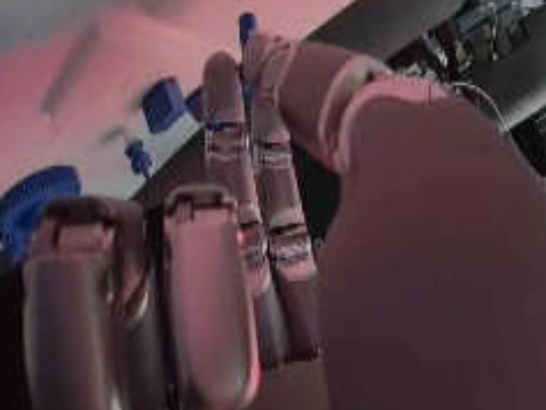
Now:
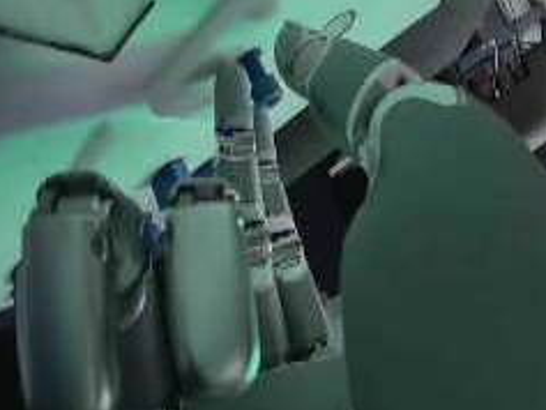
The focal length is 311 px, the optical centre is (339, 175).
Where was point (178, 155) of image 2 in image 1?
[172, 73]
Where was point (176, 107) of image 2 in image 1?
[172, 8]
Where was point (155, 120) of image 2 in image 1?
[149, 26]
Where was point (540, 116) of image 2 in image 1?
[536, 82]
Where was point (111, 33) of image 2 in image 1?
out of view
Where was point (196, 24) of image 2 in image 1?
out of view
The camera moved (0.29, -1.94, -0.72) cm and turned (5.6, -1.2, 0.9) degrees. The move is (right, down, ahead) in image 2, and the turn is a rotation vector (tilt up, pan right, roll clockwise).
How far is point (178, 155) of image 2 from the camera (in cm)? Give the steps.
Same point in image 1: (172, 73)
Lens distortion: too large to triangulate
Estimated depth ≈ 17.0 cm
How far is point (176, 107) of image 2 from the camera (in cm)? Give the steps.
Same point in image 1: (172, 8)
Lens distortion: too large to triangulate
Estimated depth ≈ 12.9 cm
